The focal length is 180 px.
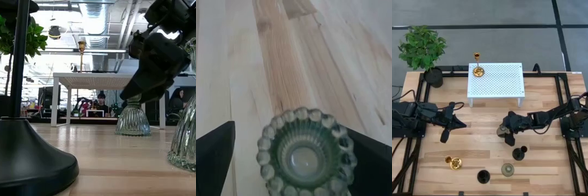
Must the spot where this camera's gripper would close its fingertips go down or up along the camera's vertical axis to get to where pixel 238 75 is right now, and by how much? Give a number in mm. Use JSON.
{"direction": "up", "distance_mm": 45}

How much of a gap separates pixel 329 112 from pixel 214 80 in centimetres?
13.5

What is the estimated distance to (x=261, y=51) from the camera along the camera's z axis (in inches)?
8.55

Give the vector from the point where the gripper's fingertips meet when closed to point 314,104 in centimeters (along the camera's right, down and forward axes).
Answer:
(2.7, -1.3, 7.0)

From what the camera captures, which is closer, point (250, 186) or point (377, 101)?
point (250, 186)

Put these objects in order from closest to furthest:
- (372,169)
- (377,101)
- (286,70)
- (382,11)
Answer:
(372,169) < (377,101) < (286,70) < (382,11)

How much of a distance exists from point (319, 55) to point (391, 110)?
0.090 metres

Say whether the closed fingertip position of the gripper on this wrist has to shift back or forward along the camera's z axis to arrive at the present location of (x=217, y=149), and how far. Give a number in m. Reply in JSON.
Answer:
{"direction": "back", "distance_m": 0.037}

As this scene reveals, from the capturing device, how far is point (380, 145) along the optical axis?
7.9cm

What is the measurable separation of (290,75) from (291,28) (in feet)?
0.245

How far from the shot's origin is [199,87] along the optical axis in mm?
199

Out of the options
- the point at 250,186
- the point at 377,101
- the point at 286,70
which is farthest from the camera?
the point at 286,70

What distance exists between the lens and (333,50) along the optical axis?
209 mm

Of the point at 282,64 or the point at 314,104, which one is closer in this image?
the point at 314,104

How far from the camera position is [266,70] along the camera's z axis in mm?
203

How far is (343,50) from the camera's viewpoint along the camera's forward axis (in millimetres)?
208

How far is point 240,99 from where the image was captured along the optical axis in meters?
0.187

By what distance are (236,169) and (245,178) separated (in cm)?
1.2

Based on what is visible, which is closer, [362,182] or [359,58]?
[362,182]

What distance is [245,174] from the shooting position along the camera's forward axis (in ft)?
0.497

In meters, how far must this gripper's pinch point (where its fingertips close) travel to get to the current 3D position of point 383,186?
0.058

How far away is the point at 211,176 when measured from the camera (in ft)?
0.216

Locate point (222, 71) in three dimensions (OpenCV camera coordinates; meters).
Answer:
(-0.088, -0.033, 0.208)

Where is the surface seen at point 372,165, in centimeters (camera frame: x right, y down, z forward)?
(2.9, 2.6, 7.2)

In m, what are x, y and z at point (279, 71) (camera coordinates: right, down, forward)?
(-0.018, -0.031, 0.202)

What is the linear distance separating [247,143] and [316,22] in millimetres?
171

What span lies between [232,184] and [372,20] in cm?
23.5
